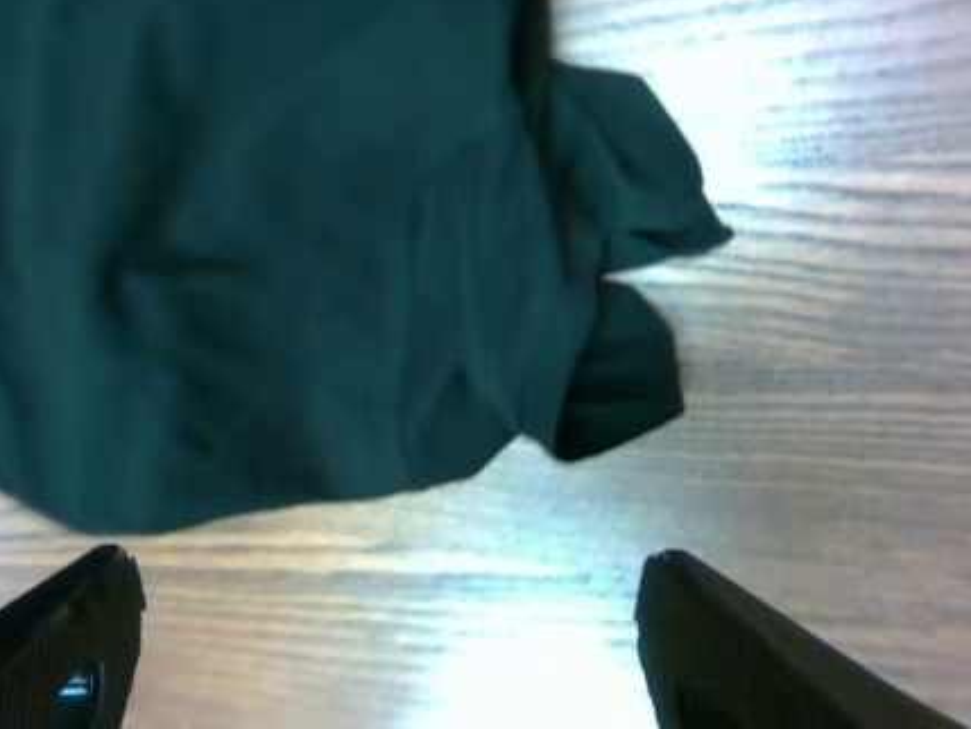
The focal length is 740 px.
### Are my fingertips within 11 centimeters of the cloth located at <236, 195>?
No.

